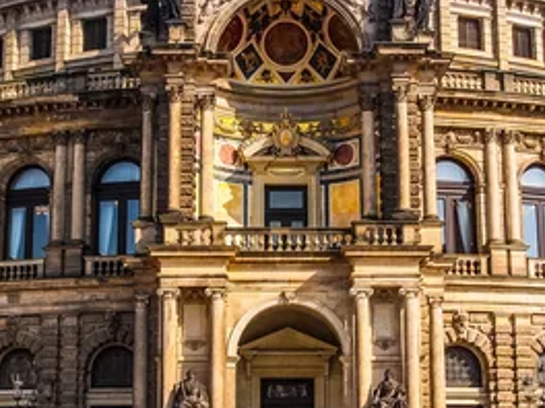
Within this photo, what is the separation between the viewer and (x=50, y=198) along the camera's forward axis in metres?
47.0

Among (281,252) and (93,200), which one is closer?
(281,252)

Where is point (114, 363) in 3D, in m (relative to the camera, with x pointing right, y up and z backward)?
(-6.14, -6.21, -45.06)

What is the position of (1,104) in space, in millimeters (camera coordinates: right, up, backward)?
(-11081, 4088, -47347)

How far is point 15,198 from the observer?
47958 mm

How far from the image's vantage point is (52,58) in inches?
2126

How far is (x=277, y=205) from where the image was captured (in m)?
44.2

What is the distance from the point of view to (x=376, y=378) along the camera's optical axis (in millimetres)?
37375

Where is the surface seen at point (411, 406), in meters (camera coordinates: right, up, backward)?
(4.41, -6.43, -36.75)

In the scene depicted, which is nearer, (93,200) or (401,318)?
(401,318)

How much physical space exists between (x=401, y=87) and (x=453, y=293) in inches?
353

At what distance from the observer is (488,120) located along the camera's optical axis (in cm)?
4661

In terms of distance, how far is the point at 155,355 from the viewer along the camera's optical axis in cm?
3958

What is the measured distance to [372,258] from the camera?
124 ft

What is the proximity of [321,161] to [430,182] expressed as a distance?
462 centimetres

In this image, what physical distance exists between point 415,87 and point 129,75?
39.0 feet

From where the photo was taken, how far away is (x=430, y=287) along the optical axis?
4065 cm

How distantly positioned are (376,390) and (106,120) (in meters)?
16.6

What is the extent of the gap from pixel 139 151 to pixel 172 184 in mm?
7119

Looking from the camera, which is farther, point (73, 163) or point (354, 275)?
point (73, 163)

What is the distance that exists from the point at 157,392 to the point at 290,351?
5.75 m
